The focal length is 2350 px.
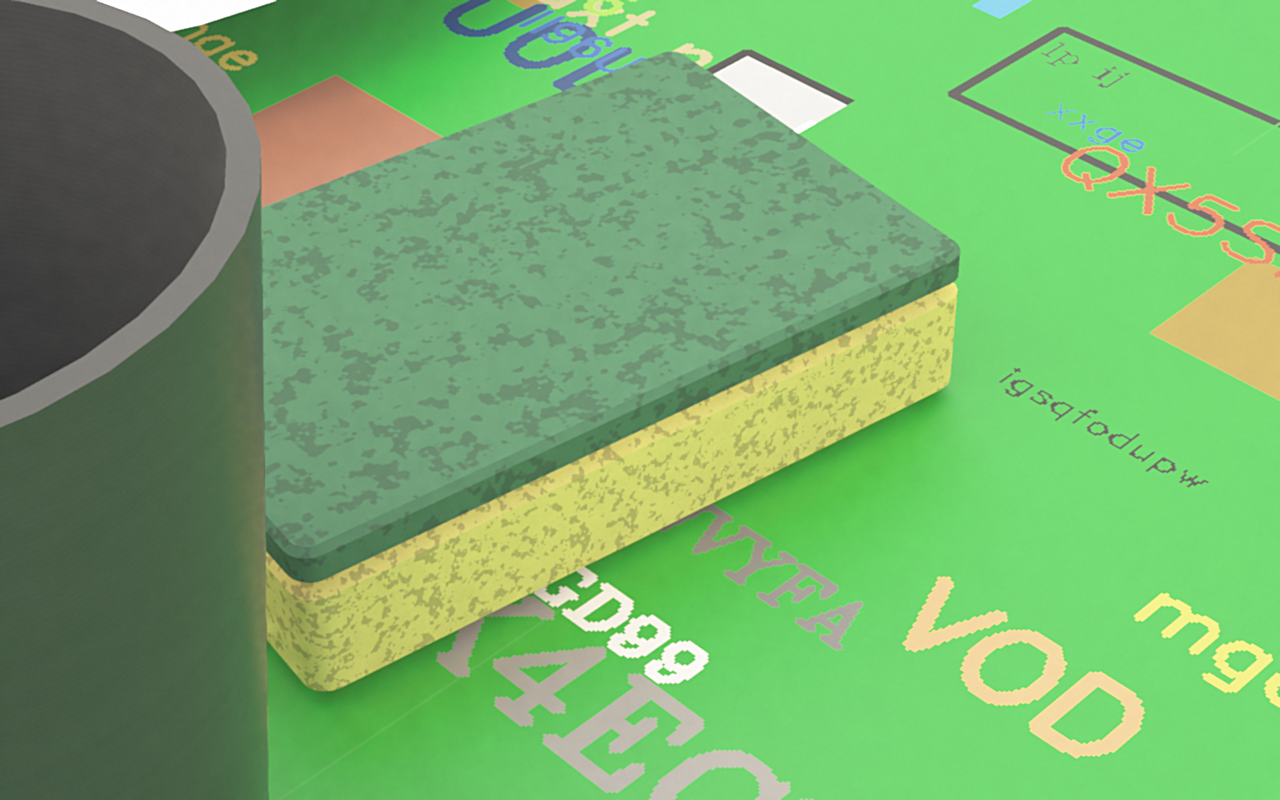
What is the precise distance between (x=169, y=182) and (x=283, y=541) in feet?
0.230

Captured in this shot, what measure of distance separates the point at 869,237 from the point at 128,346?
166 mm

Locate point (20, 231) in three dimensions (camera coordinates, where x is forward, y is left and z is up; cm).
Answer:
(24.1, 6.4, 1.7)

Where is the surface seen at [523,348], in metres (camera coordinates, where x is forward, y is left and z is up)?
(0.313, 0.016, 0.007)

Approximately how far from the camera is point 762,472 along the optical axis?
1.075 feet

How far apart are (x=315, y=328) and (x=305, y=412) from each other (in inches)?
0.71

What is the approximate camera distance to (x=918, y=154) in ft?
1.297

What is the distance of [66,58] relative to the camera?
0.748ft

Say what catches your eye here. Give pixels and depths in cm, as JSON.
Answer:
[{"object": "sponge", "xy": [564, 349], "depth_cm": 31.3}]

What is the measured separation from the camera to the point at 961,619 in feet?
1.013

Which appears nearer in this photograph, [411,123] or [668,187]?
[668,187]

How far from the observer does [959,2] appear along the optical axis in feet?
1.426

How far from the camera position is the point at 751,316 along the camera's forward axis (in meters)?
0.318

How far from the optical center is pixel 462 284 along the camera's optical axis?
0.325m

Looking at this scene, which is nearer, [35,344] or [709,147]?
[35,344]

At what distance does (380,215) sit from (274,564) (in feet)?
0.218

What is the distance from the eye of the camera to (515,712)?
297 millimetres

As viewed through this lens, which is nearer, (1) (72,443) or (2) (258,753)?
(1) (72,443)
